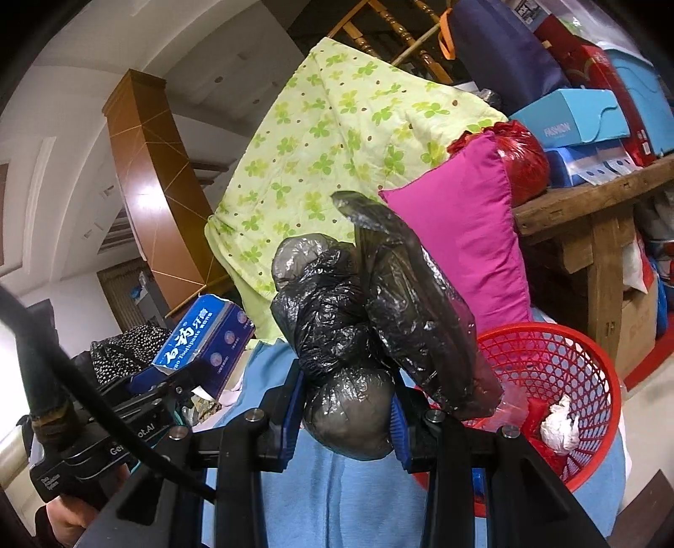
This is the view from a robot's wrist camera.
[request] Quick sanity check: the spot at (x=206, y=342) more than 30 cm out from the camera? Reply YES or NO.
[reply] NO
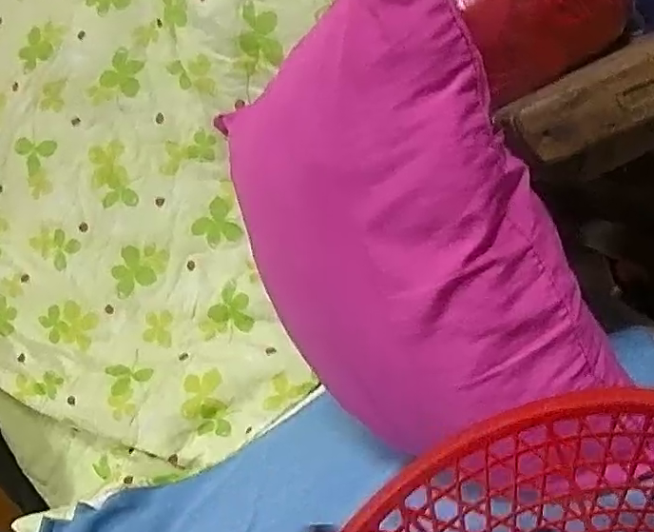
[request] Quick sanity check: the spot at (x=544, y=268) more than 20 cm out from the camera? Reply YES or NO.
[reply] YES
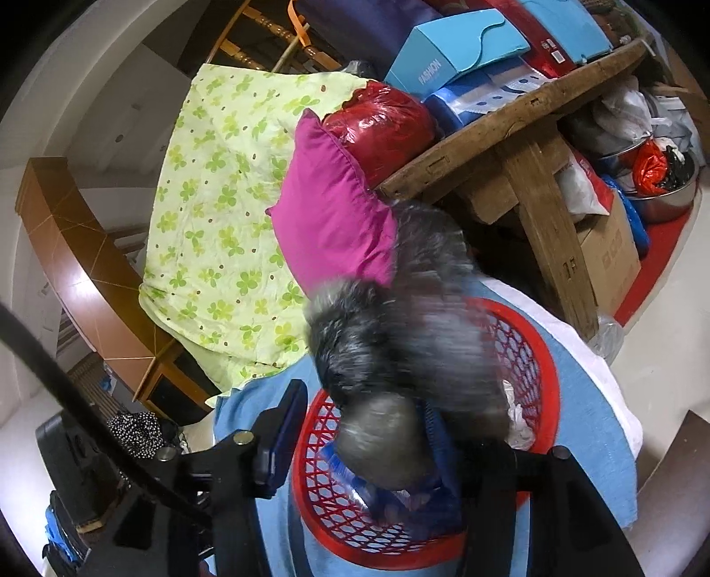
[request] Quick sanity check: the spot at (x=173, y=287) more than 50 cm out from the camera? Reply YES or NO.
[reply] YES
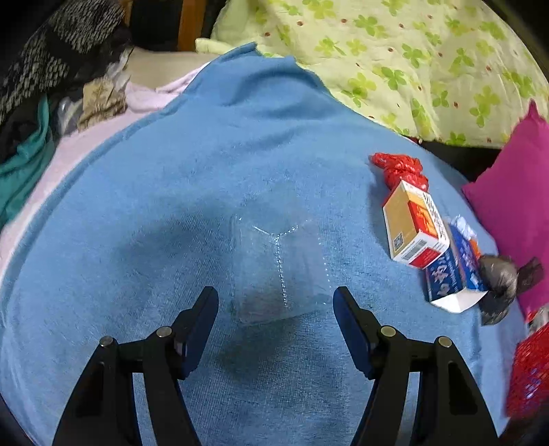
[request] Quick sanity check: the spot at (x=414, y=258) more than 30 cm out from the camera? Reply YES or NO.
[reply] NO
